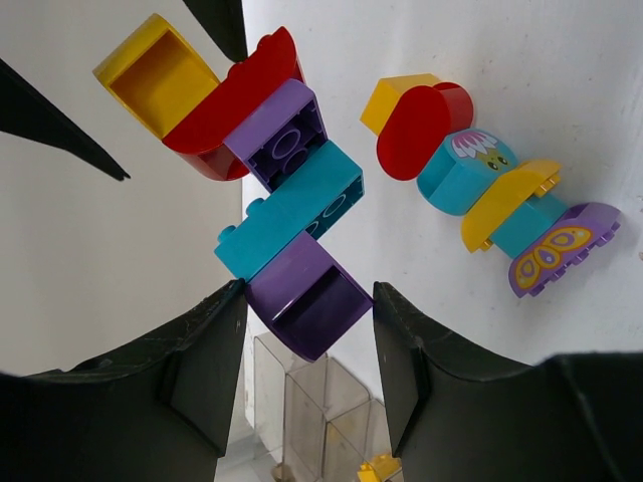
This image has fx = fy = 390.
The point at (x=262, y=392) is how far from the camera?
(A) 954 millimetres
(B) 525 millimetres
(B) 525 millimetres
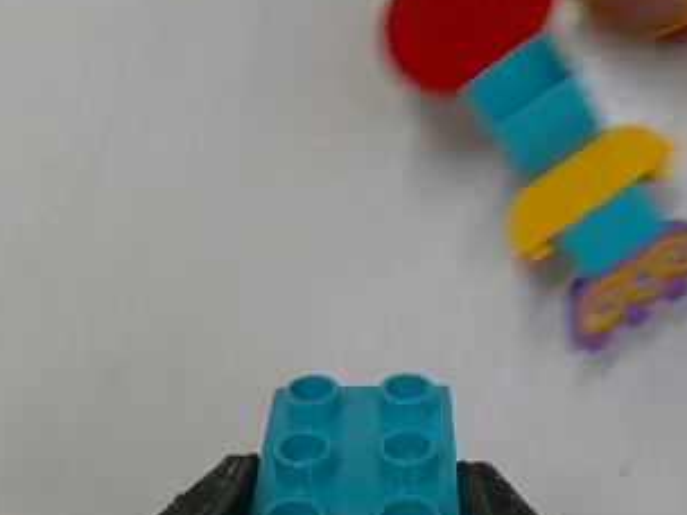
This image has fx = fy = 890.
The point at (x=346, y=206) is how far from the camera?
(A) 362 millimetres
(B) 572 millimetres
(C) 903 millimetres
(A) 362 millimetres
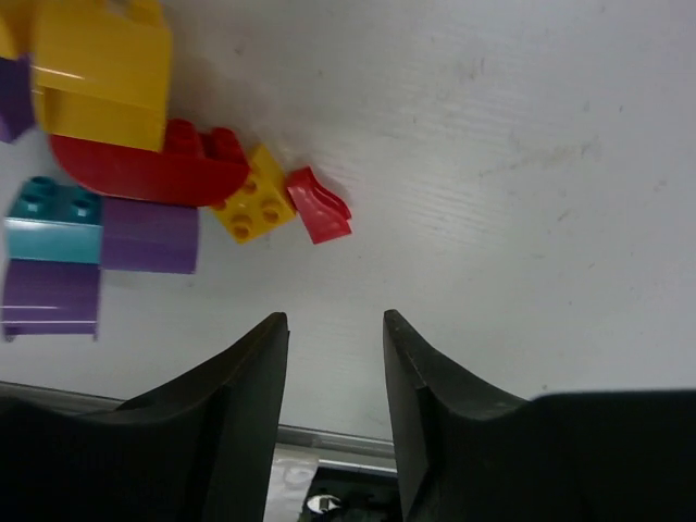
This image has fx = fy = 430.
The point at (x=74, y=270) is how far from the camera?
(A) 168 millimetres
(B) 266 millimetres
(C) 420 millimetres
(A) 168 millimetres
